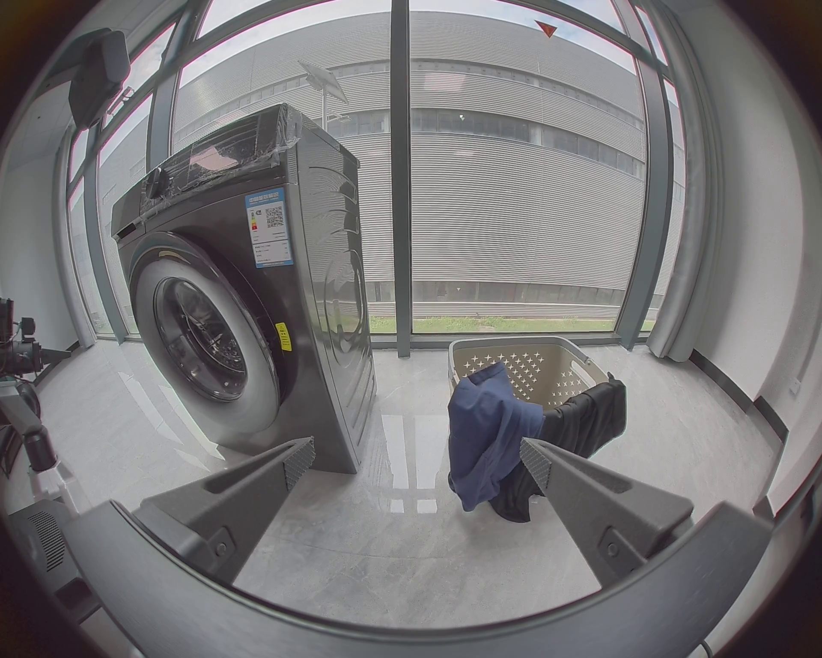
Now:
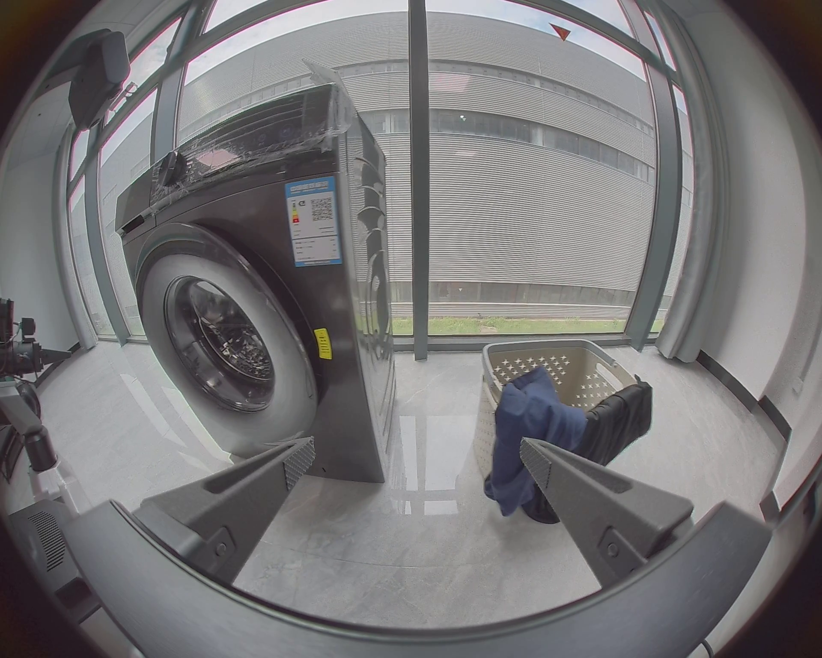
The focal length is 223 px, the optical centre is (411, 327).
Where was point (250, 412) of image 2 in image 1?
[227, 402]
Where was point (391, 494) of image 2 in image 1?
[363, 486]
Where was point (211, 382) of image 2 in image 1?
[194, 372]
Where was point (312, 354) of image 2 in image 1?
[275, 347]
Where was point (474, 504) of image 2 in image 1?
[442, 499]
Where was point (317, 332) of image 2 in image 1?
[278, 326]
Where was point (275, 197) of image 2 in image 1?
[238, 208]
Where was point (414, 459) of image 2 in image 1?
[388, 452]
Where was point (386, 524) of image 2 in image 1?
[356, 514]
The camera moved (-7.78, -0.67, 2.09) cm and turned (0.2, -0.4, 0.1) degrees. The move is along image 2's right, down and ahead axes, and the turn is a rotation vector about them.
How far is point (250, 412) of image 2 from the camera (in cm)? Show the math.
Match in image 1: (227, 402)
Lens distortion: too large to triangulate
Depth by eye ≈ 39.8 cm
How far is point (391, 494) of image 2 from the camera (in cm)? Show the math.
Match in image 1: (363, 486)
Lens distortion: too large to triangulate
Depth by eye ≈ 52.7 cm
